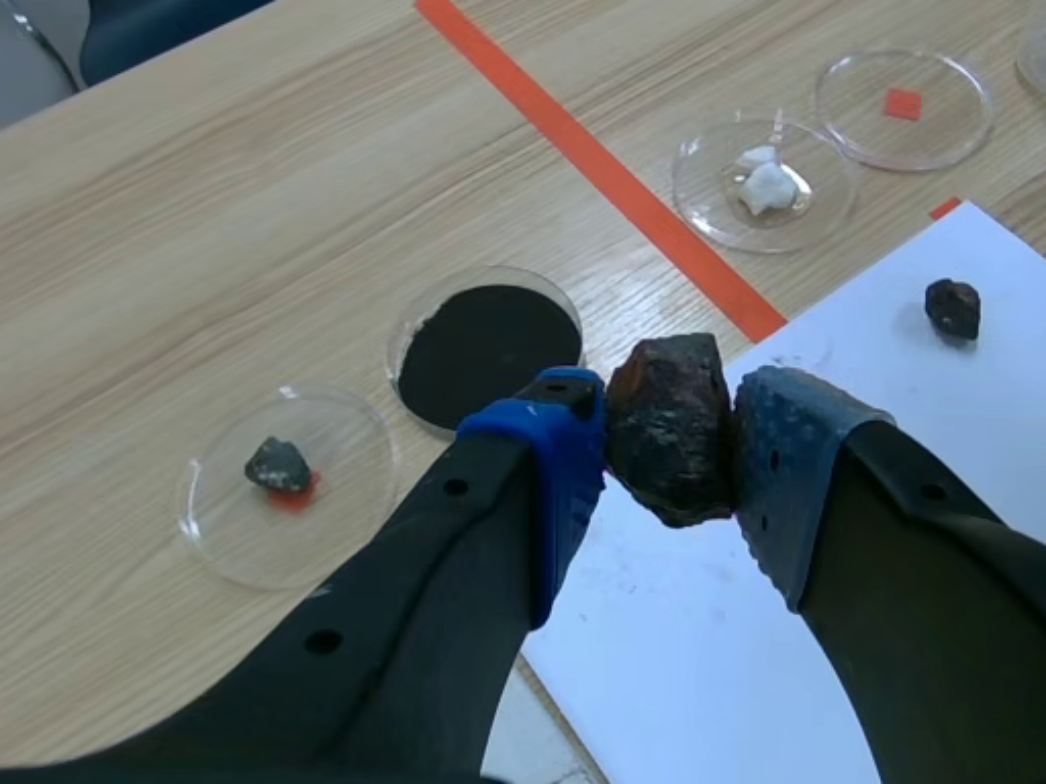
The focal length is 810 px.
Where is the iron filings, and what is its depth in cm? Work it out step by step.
Location: (487, 346)
Edge pixels: (399, 391), (559, 305)
Span in pixels = √((559 − 399)² + (391 − 305)²) = 182 px
True span ≈ 8.3 cm
Distance = focal length × true span / span in pixels = 810 × 8.3 / 182 = 36.9 cm
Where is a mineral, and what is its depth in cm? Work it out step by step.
Location: (669, 427)
Edge pixels: (663, 337), (673, 527)
Span in pixels = √((673 − 663)² + (527 − 337)²) = 190 px
True span ≈ 3.4 cm
Distance = focal length × true span / span in pixels = 810 × 3.4 / 190 = 14.5 cm
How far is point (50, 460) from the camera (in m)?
0.36
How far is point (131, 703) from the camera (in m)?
0.30
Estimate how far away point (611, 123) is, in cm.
43.7
